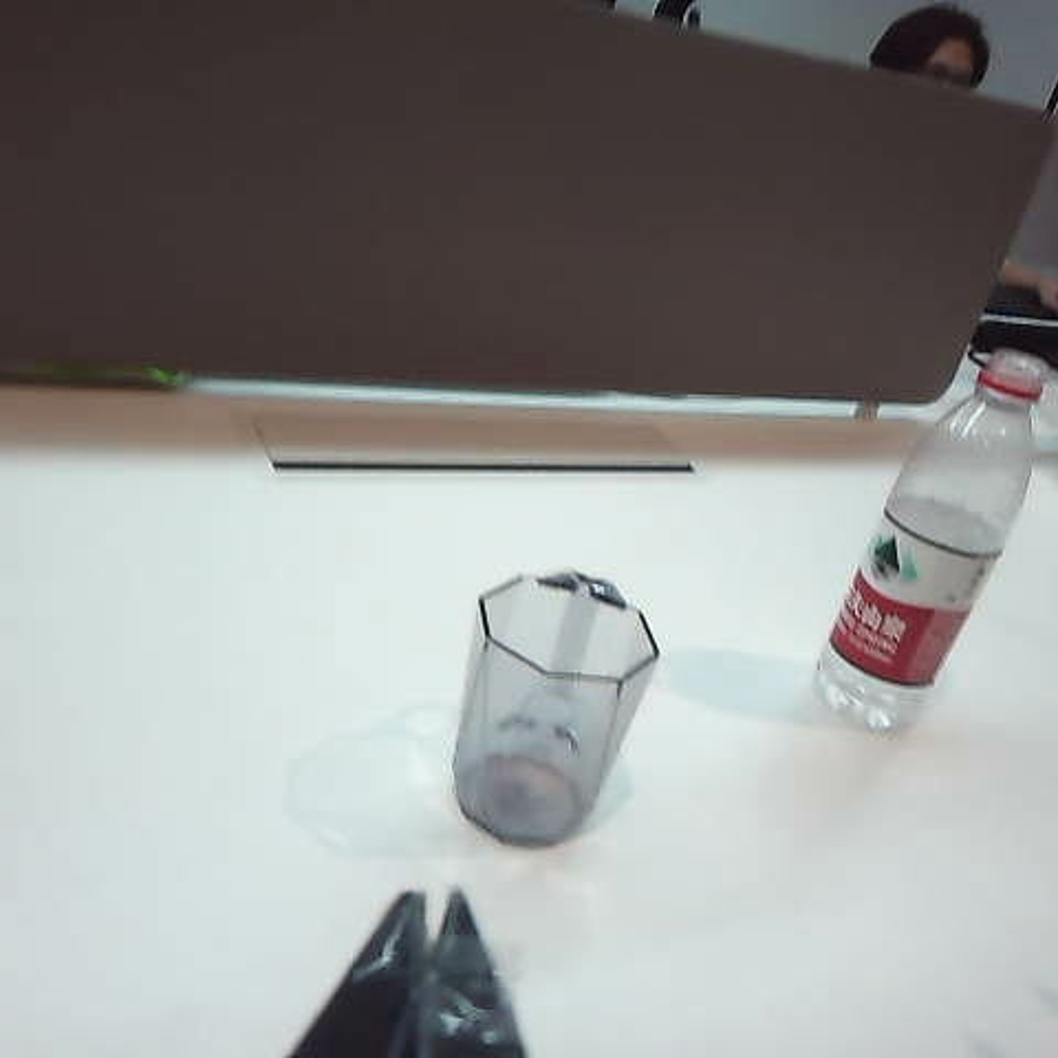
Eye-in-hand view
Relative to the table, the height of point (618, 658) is 0.08 m.
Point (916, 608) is 0.09 m above the table.
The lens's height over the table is 0.33 m.
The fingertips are 0.26 m off the table.
